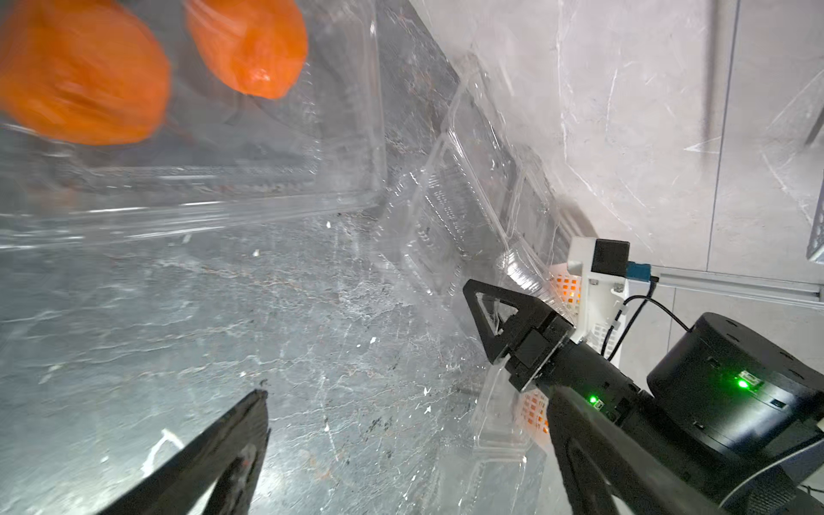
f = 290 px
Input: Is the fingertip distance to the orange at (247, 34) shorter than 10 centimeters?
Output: No.
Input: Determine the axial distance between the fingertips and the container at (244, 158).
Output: 0.132 meters ahead.
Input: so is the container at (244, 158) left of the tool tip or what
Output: Yes.
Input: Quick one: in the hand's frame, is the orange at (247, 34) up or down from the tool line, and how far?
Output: It's 0.112 meters up.
